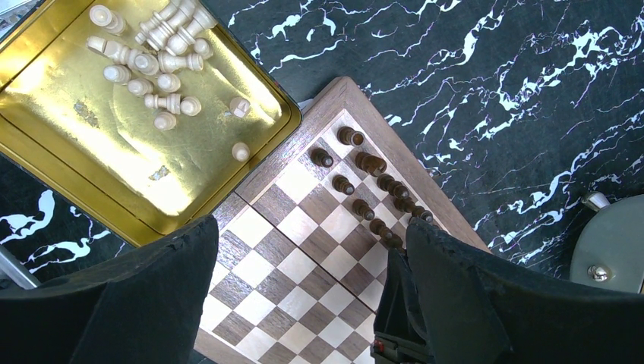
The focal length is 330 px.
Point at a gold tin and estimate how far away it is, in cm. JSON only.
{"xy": [91, 145], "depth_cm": 26.9}
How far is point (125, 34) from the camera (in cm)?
25.5
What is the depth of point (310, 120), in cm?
28.9
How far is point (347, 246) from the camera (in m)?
0.33
